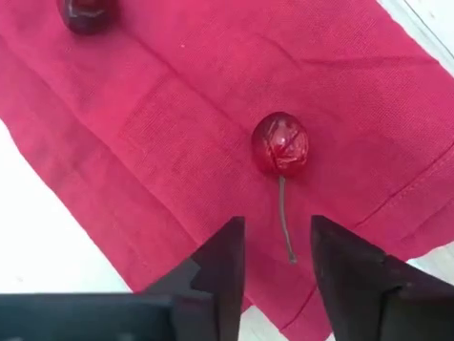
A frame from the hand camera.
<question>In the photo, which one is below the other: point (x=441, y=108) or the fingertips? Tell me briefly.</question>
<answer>In the photo, the fingertips are below point (x=441, y=108).</answer>
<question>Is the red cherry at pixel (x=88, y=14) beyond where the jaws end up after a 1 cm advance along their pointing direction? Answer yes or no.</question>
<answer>yes</answer>
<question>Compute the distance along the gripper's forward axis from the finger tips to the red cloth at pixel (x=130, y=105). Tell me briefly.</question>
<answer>About 2.5 cm along the axis.</answer>
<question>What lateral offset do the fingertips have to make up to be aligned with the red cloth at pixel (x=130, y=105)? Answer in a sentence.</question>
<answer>That's 5.7 cm to the left.</answer>
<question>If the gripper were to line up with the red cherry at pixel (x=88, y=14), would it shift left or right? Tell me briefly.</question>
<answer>The red cherry at pixel (x=88, y=14)? left.</answer>
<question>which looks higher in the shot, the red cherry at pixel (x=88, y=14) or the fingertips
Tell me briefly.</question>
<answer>In the shot, the red cherry at pixel (x=88, y=14) appears higher than the fingertips.</answer>
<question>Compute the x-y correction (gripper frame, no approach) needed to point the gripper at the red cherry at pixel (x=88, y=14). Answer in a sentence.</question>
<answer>Shift 6.8 cm to the left and 7.0 cm up.</answer>
